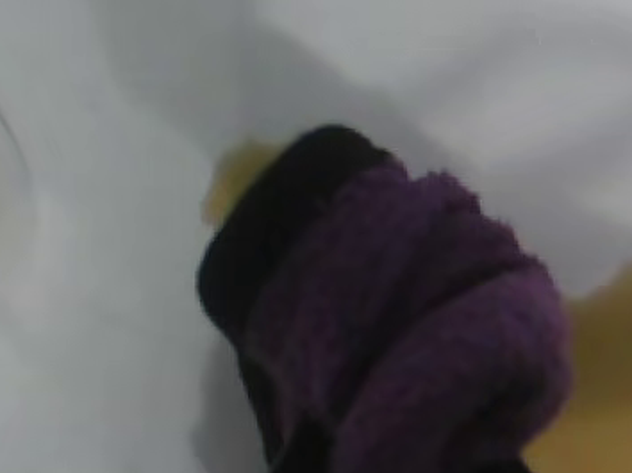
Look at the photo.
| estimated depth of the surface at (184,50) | 16 cm |
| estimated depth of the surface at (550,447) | 15 cm |
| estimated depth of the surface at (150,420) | 18 cm |
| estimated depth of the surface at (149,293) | 17 cm |
